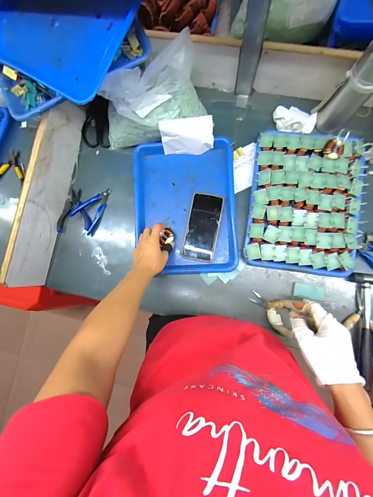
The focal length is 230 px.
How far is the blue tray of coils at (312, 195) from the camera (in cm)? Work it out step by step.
Endpoints: (314, 134), (297, 271)
Physical size ≈ 31.8 cm
Size in the image = √((314 - 297)² + (271 - 134)²) = 138 px
Depth = focal length · physical size / size in the image = 230 · 31.8 / 138 = 53.0 cm
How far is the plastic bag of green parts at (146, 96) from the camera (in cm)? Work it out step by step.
Endpoints: (98, 94), (192, 42)
Physical size ≈ 24.9 cm
Size in the image = √((192 - 98)² + (94 - 42)²) = 107 px
Depth = focal length · physical size / size in the image = 230 · 24.9 / 107 = 53.5 cm
